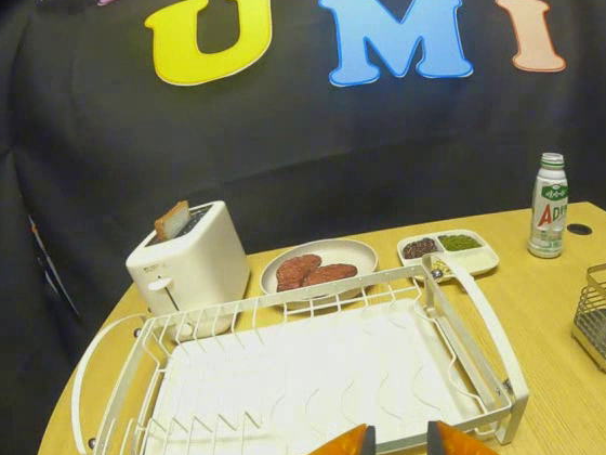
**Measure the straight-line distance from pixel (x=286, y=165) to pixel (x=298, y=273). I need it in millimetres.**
313

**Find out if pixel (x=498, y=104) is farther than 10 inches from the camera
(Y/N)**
Y

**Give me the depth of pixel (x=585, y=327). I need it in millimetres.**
285

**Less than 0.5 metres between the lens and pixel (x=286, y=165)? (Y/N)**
N

